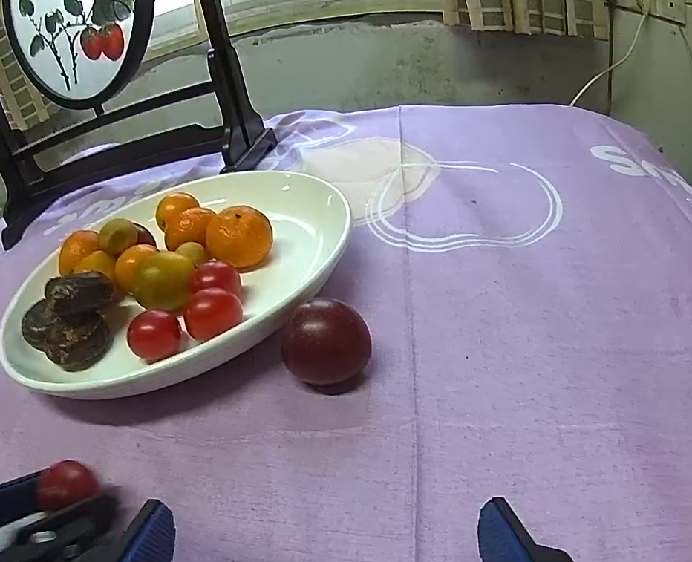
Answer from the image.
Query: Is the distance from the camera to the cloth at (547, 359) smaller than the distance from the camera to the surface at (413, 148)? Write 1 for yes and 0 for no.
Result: 1
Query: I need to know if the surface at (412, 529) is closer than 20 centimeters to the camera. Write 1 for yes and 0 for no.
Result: 1
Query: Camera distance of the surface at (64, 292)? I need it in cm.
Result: Maybe 23.0 centimeters.
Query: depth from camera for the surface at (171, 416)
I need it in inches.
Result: Roughly 8.3 inches.
